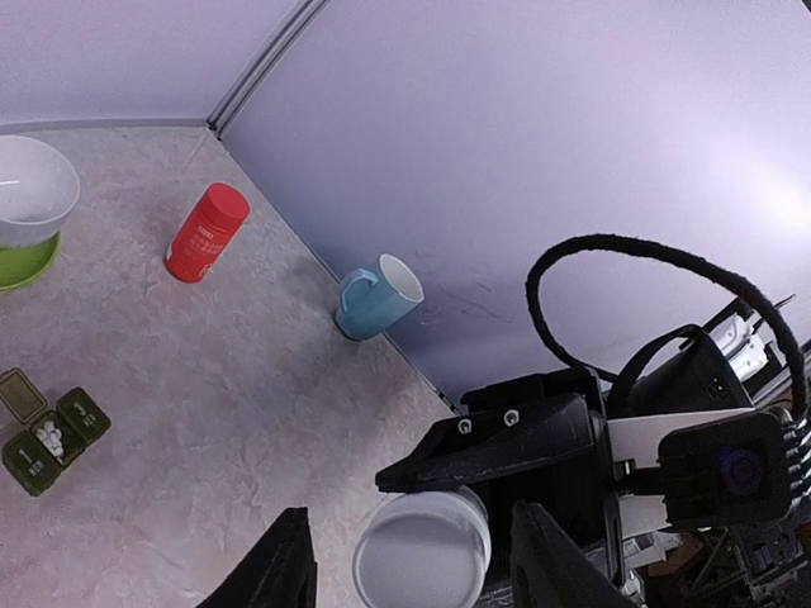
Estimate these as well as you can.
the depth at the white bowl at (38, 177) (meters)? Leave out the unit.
0.309
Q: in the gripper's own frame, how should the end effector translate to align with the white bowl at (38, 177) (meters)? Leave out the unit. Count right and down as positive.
[-0.345, -0.058]
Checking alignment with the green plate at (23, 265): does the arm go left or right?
left
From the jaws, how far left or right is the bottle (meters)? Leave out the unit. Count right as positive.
-0.180
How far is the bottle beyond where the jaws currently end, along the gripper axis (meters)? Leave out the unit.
0.342
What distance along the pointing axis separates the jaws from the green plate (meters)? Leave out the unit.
0.220
